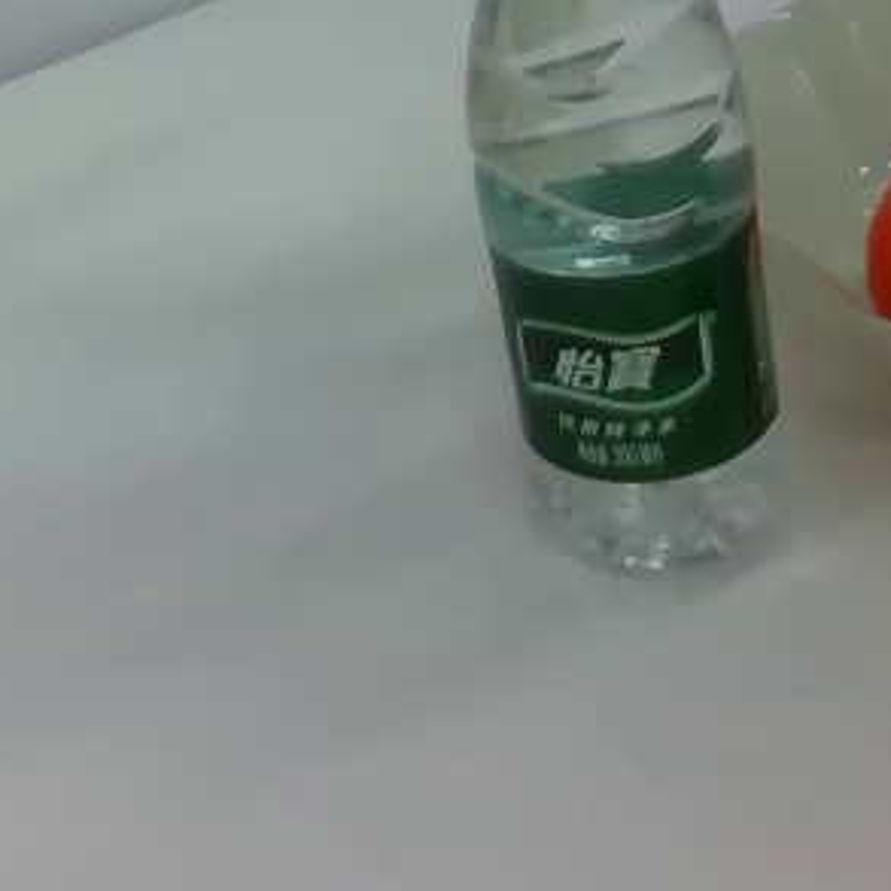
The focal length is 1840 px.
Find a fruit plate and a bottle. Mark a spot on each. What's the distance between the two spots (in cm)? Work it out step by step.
Fruit plate: at (865, 62), depth ≈ 57.4 cm
Bottle: at (609, 110), depth ≈ 38.2 cm
Offset in the image plane ≈ 10.9 cm
Depth offset = 57.4 - 38.2 = 19.2 cm
Straight-line distance = sqrt(offset in the image plane^2 + depth offset^2) = sqrt(10.9^2 + 19.2^2) = 22.1 cm
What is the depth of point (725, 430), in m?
0.410
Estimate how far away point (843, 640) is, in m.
0.396
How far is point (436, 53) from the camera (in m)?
0.796
